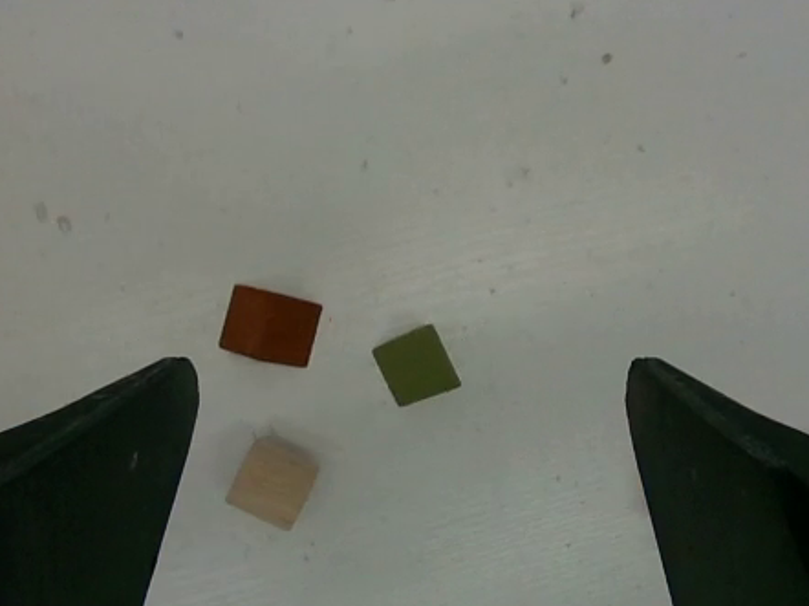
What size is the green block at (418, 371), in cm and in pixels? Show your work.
Actual size ≈ 3.0 cm
Edges: (399, 334), (431, 396)
Apparent size = √((431 - 399)² + (396 - 334)²) = 70 px
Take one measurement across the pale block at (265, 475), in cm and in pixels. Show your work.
Actual size ≈ 2.9 cm
Edges: (242, 464), (308, 496)
Apparent size = √((308 - 242)² + (496 - 464)²) = 73 px
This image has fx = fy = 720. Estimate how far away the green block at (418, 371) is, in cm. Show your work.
Distance from the camera = focal length × actual size / apparent size = 720 × 3.0 / 70 = 30.9 cm
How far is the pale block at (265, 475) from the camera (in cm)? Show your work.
Distance from the camera = focal length × actual size / apparent size = 720 × 2.9 / 73 = 28.6 cm
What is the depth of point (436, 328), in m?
0.32
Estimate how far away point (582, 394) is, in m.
0.33
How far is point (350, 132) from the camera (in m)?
0.32
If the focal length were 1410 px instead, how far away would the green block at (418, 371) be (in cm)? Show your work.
Distance from the camera = focal length × actual size / apparent size = 1410 × 3.0 / 70 = 60.4 cm
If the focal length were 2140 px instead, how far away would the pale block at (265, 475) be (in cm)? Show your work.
Distance from the camera = focal length × actual size / apparent size = 2140 × 2.9 / 73 = 85.0 cm
